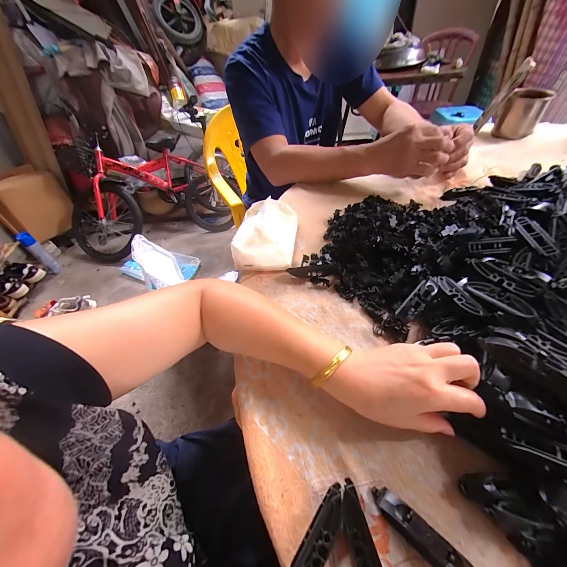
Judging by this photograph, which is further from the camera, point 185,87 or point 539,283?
point 185,87

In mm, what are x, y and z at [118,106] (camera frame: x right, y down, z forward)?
(-840, -900, 1291)

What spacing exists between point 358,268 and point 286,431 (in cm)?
23.3

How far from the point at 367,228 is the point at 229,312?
24.3 cm

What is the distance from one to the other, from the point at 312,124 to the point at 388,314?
26.10 inches

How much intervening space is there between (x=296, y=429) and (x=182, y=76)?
6.159 feet

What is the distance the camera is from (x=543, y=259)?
0.30 m

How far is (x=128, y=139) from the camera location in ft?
4.67

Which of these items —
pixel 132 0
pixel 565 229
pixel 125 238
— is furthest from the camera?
pixel 125 238

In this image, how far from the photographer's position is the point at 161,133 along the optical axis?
1508mm

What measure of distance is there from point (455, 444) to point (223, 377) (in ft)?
3.08

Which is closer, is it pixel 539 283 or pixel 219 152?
pixel 539 283

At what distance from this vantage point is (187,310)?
290 millimetres

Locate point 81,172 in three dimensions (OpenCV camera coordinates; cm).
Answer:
(-112.2, -61.6, 140.6)

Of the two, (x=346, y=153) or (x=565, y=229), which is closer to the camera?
(x=565, y=229)

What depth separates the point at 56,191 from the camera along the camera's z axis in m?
1.49

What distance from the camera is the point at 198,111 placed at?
1.44 m

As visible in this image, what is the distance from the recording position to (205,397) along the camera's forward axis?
101.0 cm

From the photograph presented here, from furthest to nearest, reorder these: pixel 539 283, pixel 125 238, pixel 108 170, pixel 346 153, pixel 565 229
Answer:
pixel 125 238 → pixel 108 170 → pixel 346 153 → pixel 565 229 → pixel 539 283

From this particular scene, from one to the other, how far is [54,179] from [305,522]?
6.519 feet

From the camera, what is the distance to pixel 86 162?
1.37m

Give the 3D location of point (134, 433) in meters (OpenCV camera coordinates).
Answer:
(-0.134, 0.135, 0.228)

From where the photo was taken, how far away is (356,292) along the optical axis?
1.171 feet
